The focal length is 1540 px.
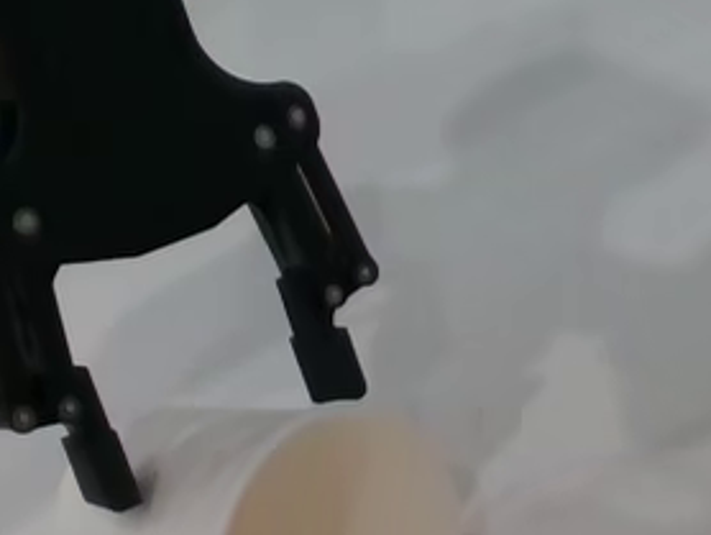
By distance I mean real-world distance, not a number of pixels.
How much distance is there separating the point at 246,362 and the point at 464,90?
0.155m

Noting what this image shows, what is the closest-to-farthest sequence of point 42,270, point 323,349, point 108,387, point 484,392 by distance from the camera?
point 42,270 < point 323,349 < point 484,392 < point 108,387

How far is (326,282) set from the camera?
0.356 meters

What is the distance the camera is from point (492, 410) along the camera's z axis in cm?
43.6

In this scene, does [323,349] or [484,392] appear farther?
[484,392]

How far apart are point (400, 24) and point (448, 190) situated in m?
0.138

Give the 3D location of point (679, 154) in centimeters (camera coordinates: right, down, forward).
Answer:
(10.7, -3.7, 50.5)

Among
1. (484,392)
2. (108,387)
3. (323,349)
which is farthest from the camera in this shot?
(108,387)

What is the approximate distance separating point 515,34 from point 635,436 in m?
0.245

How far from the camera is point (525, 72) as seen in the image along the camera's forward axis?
0.582 metres

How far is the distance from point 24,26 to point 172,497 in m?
0.105

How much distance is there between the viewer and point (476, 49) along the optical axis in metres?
0.608

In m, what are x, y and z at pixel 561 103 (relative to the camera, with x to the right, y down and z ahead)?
(0.074, -0.059, 0.555)

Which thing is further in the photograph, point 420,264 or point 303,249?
point 420,264

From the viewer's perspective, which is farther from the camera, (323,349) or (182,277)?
(182,277)

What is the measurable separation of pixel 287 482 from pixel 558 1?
0.345 metres

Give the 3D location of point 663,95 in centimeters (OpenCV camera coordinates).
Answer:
(10.8, -6.0, 53.7)

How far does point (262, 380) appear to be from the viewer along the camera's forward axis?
1.585 feet

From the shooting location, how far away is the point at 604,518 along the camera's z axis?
1.276 feet

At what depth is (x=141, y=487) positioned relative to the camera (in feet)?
1.151

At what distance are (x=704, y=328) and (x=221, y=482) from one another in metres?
0.167

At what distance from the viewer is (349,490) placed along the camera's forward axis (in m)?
0.336

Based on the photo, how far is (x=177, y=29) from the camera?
12.49 inches
